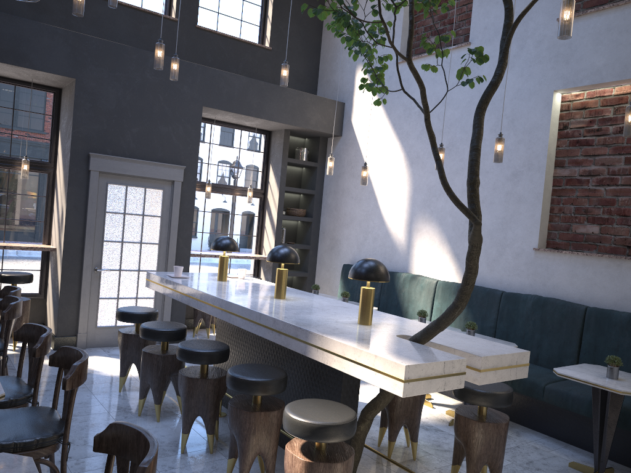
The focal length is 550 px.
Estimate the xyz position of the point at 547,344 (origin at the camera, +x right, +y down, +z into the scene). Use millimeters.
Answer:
(2194, 974, 5169)

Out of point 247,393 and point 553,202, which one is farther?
point 553,202

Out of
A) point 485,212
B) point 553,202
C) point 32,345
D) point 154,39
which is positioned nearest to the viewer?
point 32,345

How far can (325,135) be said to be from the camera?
8.28m

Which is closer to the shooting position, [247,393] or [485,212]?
[247,393]

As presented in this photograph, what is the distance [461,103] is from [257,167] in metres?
3.23

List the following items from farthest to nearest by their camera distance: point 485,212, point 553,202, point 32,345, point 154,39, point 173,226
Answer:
1. point 154,39
2. point 173,226
3. point 485,212
4. point 553,202
5. point 32,345

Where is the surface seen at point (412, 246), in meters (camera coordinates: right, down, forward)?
(1.23, 0.06, 6.91)

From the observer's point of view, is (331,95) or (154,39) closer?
(154,39)

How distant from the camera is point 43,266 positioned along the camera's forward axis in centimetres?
660

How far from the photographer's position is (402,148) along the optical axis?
715 cm

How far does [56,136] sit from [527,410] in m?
5.99

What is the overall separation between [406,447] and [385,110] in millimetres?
4686

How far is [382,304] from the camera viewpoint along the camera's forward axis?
700cm

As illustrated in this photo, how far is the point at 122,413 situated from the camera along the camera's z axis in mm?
4382

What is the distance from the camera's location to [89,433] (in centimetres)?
394

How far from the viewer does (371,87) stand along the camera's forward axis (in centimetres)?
341

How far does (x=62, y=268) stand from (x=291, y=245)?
329cm

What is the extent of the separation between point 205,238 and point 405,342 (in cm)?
530

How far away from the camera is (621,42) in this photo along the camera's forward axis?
4.96m

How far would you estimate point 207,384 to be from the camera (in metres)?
3.72

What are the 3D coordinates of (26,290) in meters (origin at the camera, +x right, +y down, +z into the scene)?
(-3.46, 0.58, 6.54)

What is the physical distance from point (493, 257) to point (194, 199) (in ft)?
12.0
